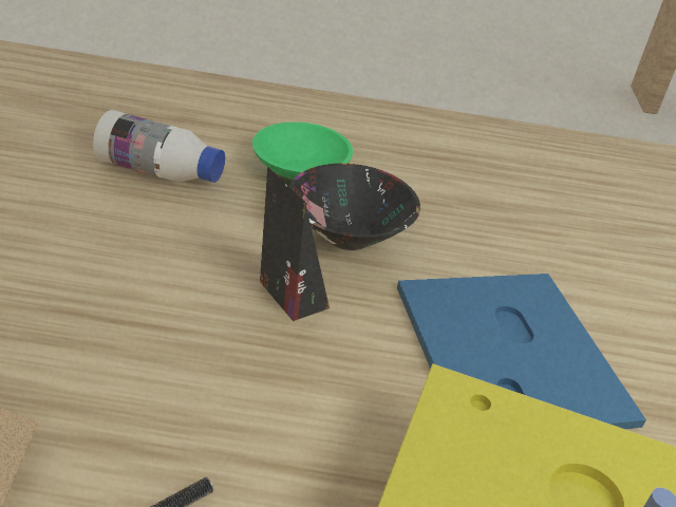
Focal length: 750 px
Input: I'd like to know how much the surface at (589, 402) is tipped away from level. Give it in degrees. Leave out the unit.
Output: 0
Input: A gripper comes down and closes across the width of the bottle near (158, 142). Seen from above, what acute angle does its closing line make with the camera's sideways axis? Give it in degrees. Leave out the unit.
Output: 77
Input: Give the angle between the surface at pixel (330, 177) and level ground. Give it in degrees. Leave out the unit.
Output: 51
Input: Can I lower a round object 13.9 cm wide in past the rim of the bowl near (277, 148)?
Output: no
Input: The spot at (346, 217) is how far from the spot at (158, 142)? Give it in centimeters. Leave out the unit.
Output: 17.6
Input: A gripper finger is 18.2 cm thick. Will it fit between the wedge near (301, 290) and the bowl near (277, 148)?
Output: no
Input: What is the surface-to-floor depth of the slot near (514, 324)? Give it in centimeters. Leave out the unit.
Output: 0.5
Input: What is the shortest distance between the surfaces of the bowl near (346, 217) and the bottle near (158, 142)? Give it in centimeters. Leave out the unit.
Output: 7.5
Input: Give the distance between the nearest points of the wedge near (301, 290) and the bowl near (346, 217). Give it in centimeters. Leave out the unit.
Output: 2.4
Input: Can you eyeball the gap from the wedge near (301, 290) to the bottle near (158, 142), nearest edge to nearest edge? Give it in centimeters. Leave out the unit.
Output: 12.3
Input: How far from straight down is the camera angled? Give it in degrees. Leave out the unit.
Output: 53
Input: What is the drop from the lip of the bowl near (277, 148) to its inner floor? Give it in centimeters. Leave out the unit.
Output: 2.5
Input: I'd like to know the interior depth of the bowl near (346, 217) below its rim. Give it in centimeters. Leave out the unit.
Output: 3.7
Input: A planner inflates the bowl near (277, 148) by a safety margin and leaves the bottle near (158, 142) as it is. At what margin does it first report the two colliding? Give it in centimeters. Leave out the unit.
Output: 2.8
